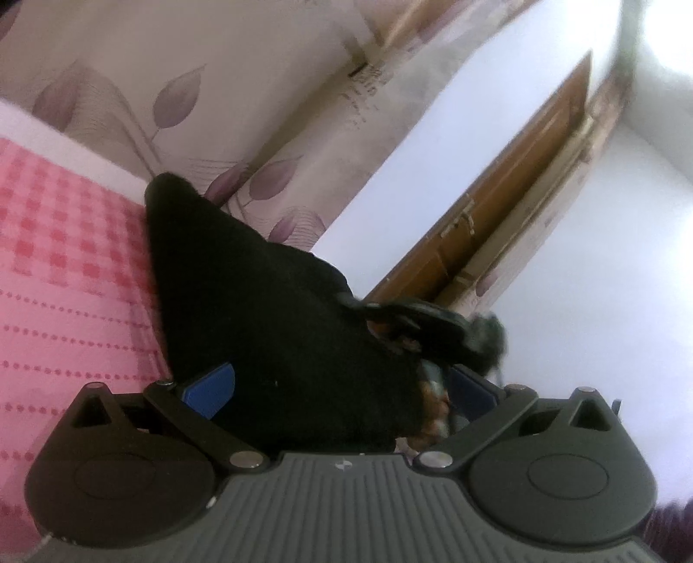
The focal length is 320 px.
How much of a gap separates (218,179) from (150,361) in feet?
1.094

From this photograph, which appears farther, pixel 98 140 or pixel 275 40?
pixel 275 40

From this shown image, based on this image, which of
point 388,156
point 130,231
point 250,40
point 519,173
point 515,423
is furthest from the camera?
point 519,173

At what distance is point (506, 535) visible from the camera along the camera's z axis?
3.8 centimetres

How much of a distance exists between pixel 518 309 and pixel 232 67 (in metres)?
1.661

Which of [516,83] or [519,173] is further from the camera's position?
[519,173]

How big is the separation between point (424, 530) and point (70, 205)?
291 mm

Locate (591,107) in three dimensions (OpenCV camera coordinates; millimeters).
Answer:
(1415, -1038, 1224)

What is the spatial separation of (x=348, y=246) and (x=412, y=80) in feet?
1.326

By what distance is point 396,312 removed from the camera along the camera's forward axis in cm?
30.5

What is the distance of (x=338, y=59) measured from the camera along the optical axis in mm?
396

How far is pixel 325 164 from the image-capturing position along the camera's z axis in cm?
50.2

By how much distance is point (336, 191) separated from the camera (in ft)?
1.901

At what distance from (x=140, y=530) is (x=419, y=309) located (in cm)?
28.4

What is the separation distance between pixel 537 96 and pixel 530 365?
1.264m

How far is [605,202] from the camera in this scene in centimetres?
140.7

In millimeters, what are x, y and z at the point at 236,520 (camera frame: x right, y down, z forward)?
(-18, 40, 43)

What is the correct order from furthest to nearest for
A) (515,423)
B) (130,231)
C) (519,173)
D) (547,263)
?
(547,263), (519,173), (130,231), (515,423)

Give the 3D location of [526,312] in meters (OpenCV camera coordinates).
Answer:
(0.962, 0.126, 1.517)

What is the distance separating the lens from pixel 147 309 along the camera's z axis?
0.190 metres

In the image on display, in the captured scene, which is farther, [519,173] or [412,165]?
[519,173]

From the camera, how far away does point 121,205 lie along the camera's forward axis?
0.840 ft

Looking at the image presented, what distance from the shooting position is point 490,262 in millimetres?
1359
